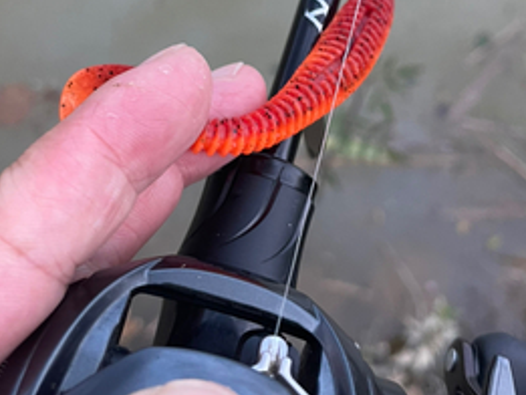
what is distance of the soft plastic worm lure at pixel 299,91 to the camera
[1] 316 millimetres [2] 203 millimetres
2
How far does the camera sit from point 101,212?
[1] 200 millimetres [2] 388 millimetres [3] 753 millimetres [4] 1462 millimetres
1
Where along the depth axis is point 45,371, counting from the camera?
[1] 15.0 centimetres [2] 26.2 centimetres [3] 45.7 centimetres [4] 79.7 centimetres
1
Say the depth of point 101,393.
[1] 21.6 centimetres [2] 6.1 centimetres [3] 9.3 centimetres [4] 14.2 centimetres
4
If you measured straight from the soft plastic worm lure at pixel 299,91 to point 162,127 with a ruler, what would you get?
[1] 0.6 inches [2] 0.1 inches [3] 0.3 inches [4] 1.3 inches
4
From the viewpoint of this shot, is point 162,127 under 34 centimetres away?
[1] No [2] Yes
2
